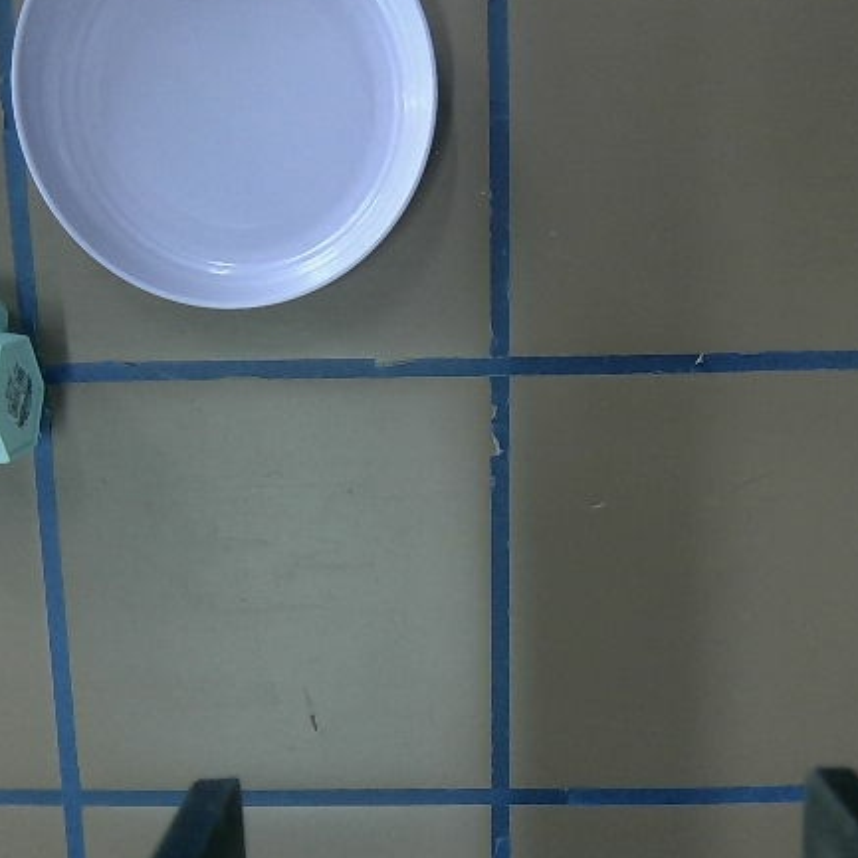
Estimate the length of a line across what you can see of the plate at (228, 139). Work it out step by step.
Actual span ≈ 19.2 cm
Edge pixels: (22, 147), (429, 147)
Apparent span = 429 − 22 = 407 px
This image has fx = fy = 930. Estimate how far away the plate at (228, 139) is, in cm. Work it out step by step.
Depth = focal length × actual span ÷ apparent span = 930 × 19.2 ÷ 407 = 43.9 cm
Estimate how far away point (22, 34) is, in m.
0.429
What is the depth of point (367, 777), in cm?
53.2
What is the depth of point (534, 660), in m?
0.515
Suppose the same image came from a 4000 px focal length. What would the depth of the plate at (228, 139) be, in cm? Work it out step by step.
Depth = focal length × actual span ÷ apparent span = 4000 × 19.2 ÷ 407 = 188.7 cm
